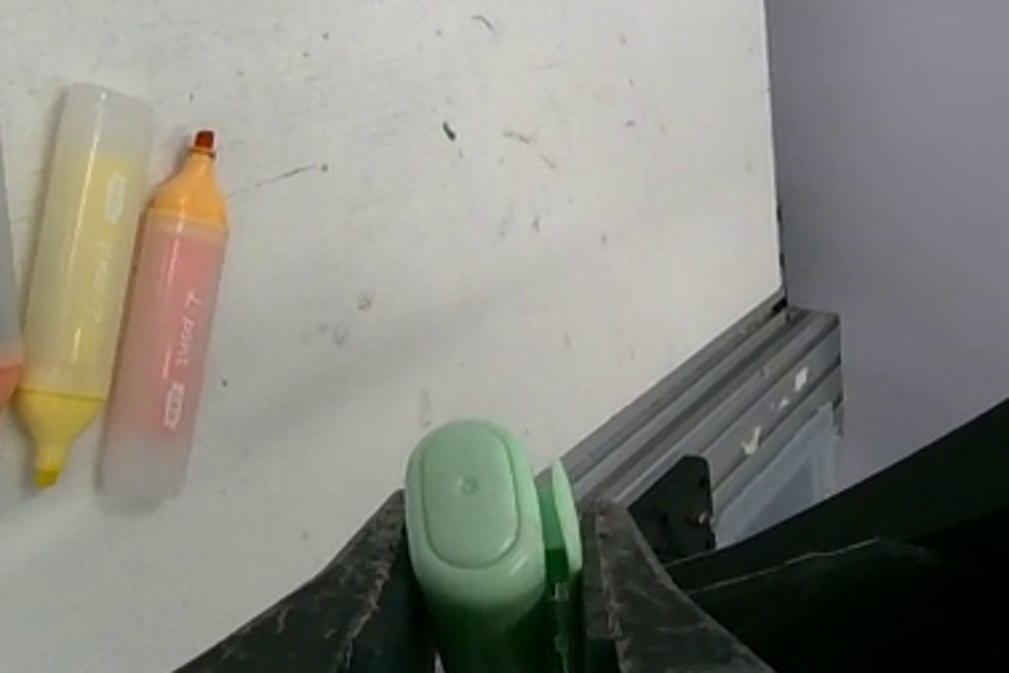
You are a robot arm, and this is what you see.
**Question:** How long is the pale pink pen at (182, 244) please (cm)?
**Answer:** About 10.4cm

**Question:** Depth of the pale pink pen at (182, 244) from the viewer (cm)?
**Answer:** About 28.5cm

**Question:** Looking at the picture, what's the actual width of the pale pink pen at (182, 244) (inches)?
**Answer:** About 0.9in

